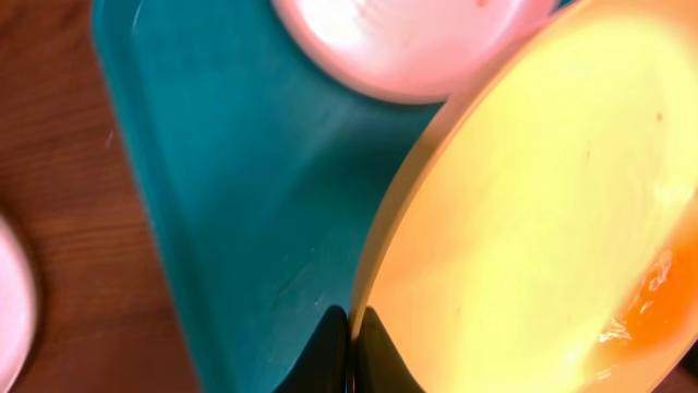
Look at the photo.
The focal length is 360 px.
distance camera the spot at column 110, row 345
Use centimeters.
roughly 23.2 centimetres

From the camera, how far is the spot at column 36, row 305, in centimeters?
roughly 22.0 centimetres

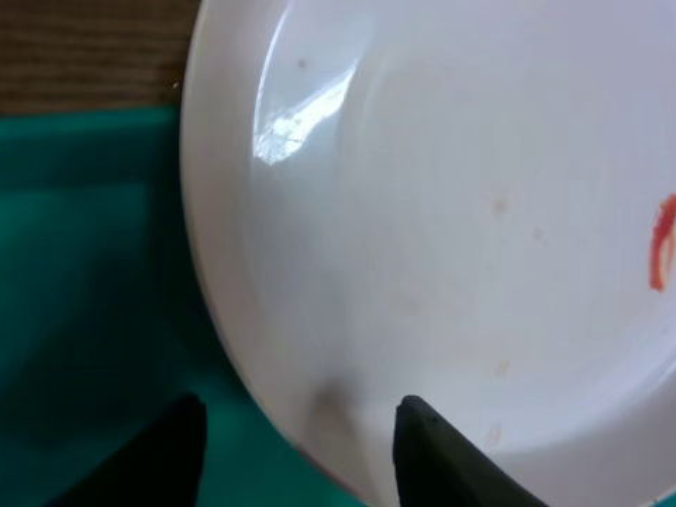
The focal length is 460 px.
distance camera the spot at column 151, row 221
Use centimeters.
roughly 11.7 centimetres

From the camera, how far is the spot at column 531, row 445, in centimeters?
roughly 14.0 centimetres

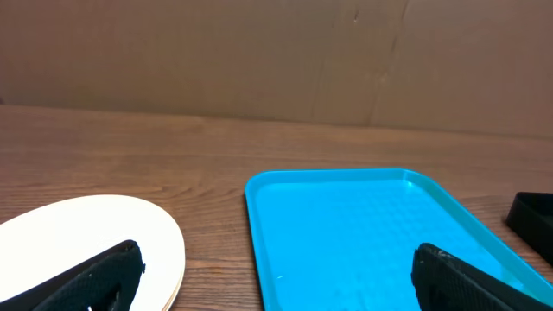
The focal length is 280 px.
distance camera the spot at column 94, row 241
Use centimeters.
roughly 27.6 centimetres

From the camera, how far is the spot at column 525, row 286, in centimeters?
roughly 30.4 centimetres

